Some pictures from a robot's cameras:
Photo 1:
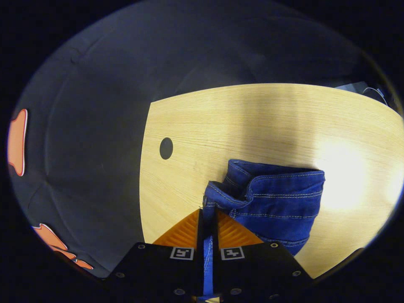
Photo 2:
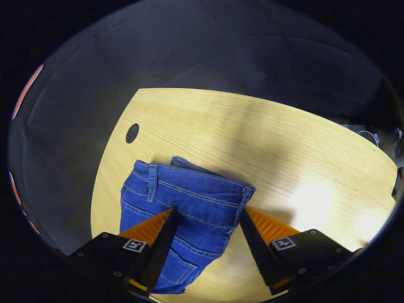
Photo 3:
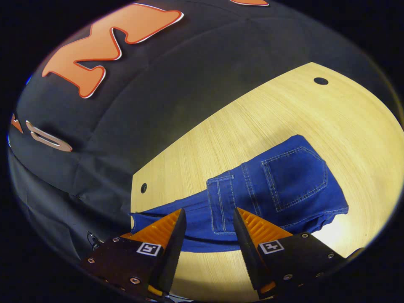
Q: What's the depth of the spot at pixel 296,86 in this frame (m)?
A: around 0.35 meters
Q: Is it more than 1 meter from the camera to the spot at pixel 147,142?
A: no
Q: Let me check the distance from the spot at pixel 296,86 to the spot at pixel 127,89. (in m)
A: around 0.56 meters
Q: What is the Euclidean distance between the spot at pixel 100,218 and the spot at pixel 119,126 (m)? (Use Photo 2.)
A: around 0.37 meters
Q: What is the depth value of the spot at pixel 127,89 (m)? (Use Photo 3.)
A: around 0.29 meters
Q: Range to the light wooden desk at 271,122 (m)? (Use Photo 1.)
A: around 0.18 meters
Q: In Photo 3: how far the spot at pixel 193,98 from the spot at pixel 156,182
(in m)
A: around 0.41 meters
